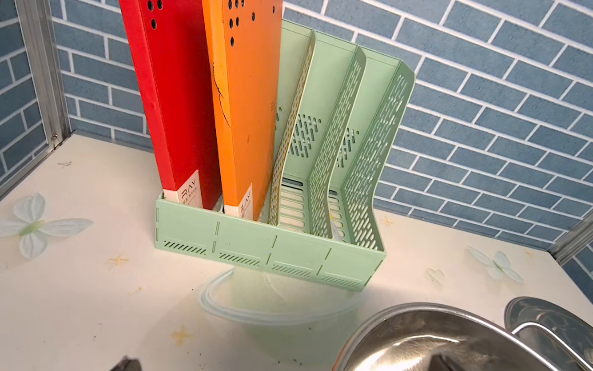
> Is point <515, 287> or point <244, 246> the nearer one?
A. point <515, 287>
B. point <244, 246>
B. point <244, 246>
> Depth estimate for point <439, 11>, please.
A. 0.048 metres
B. 0.226 metres
C. 0.104 metres
D. 0.491 metres
D. 0.491 metres
> Camera distance of point <76, 62>?
A. 0.522 metres
B. 0.737 metres
A. 0.522 metres
> what is distance of point <97, 83> to the camera
A. 0.334 metres
B. 0.542 metres
B. 0.542 metres
> Which is further into the scene, point <187, 100> or point <249, 202>?
A. point <249, 202>
B. point <187, 100>
A. point <249, 202>
